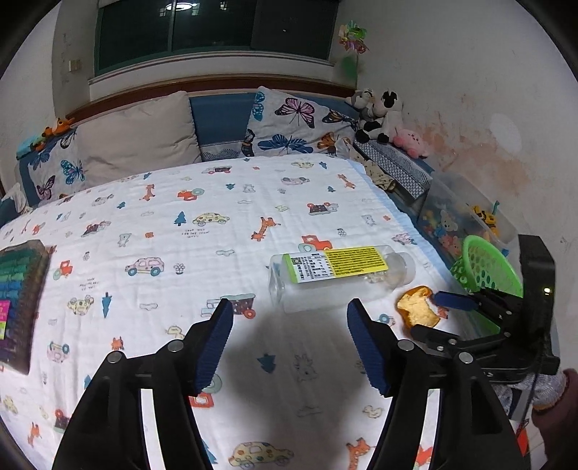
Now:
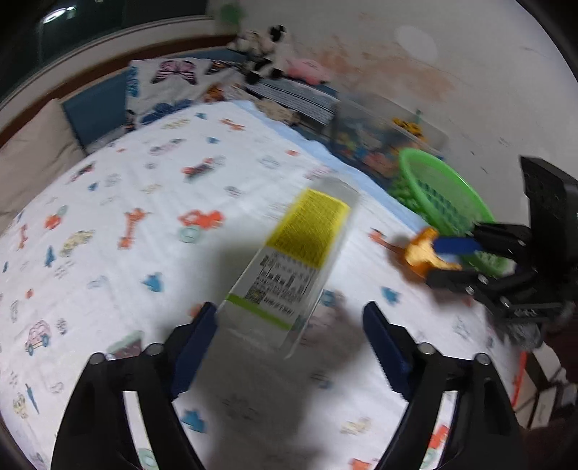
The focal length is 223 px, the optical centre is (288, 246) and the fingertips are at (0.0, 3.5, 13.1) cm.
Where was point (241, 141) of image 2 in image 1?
[351, 197]
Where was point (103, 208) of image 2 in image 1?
[239, 205]
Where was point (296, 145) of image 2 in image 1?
[390, 212]
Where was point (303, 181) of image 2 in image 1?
[388, 240]
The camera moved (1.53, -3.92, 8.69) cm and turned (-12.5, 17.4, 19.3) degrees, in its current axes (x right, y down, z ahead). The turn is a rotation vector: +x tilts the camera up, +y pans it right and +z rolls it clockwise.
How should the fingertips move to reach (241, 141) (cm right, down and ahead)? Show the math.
Match in image 1: (351, 197)
Lens distortion: too large to triangulate
Depth ≈ 27.3 cm
Right of the camera ≈ -6.3 cm
Down from the camera ≈ -14.1 cm
Offset = (right, down, depth) - fingertips = (-6.3, -14.1, 27.3) - (0.0, 3.5, 13.1) = (-6.3, -17.6, 14.2) cm
Between the fingers? no
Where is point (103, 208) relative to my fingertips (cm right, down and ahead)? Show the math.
Match in image 1: (239, 205)
Lens distortion: too large to triangulate
Depth ≈ 18.0 cm
Right of the camera ≈ -20.4 cm
Down from the camera ≈ -4.2 cm
Offset = (right, down, depth) - fingertips = (-20.4, -4.2, 18.0) - (0.0, 3.5, 13.1) = (-20.4, -7.7, 4.9) cm
Between the fingers? no
